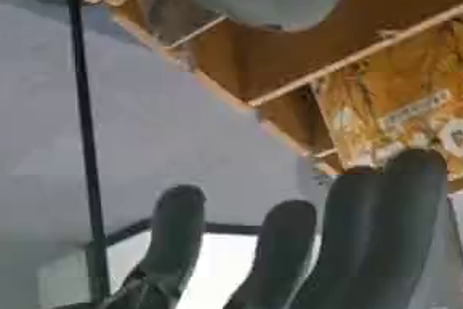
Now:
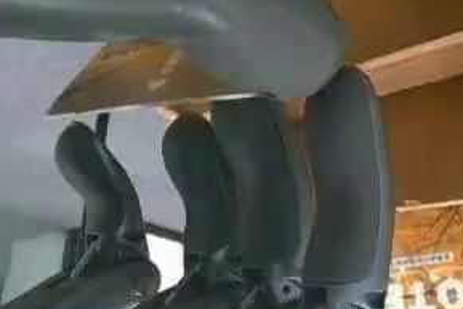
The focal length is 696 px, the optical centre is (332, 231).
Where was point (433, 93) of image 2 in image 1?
out of view
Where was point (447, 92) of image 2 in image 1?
out of view
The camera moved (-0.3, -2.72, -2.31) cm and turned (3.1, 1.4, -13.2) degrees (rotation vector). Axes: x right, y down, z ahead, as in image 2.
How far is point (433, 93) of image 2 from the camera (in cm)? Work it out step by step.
Same point in image 1: out of view, so can't triangulate
Estimated depth ≈ 20.4 cm
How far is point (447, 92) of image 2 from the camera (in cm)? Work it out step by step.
Same point in image 1: out of view, so can't triangulate
Estimated depth ≈ 20.2 cm
